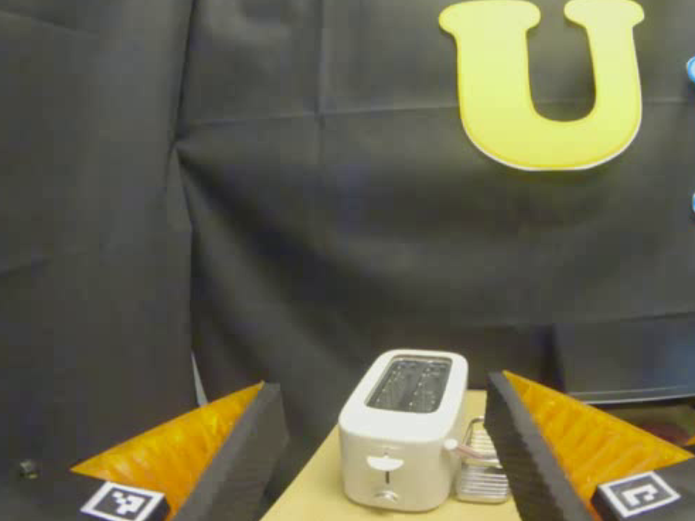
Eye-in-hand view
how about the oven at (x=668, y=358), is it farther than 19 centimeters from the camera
yes
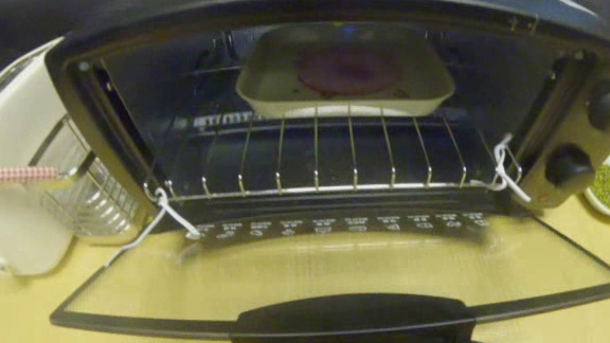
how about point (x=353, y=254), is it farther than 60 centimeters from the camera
no
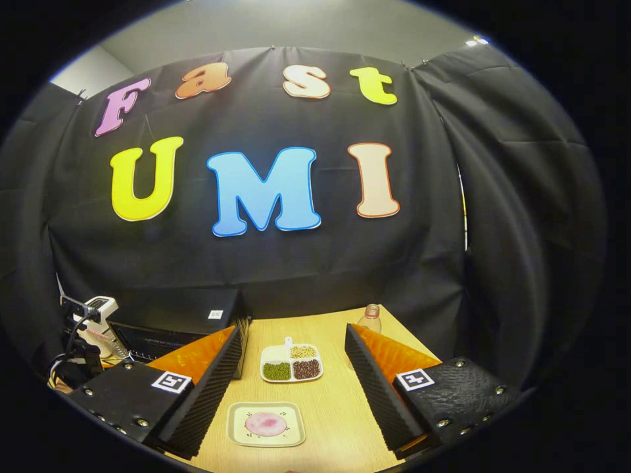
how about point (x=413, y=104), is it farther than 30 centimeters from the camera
yes
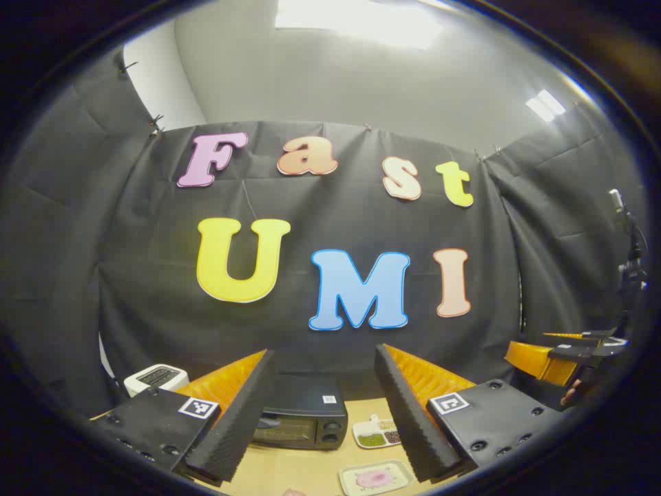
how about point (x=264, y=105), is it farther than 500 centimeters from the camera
no
